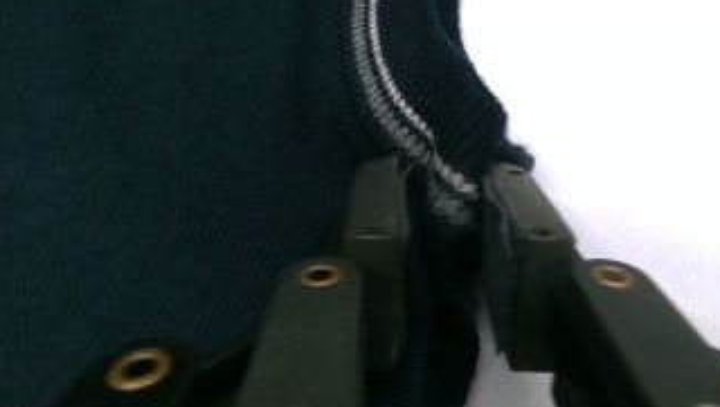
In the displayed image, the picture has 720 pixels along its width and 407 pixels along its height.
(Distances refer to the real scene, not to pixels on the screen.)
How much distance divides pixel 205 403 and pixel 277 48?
100mm

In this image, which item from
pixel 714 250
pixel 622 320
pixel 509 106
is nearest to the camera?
pixel 622 320

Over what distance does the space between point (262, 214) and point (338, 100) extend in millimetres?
33

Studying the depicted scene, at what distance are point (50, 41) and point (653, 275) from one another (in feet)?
0.546

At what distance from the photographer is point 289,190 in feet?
0.380

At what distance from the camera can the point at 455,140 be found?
102 millimetres

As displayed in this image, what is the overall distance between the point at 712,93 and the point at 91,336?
167mm

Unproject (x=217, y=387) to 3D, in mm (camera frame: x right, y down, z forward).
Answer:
(-18, 23, 64)

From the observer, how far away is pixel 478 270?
93 mm

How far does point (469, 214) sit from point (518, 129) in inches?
1.73

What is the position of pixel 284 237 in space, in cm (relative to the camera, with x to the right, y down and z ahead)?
(-1.7, 0.7, 11.2)

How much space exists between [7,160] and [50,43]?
38mm

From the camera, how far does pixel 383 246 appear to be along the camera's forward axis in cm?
7.6

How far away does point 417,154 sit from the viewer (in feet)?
0.338

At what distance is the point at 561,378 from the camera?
7.1cm

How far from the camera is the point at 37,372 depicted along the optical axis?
0.356 ft

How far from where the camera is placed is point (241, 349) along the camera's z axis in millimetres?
67

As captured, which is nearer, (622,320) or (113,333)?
(622,320)

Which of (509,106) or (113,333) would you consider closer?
(113,333)

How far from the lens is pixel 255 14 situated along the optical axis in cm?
14.1

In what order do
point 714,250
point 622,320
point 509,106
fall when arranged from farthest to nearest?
point 509,106
point 714,250
point 622,320

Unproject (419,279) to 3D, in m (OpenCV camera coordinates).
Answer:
(0.011, 0.014, 0.090)
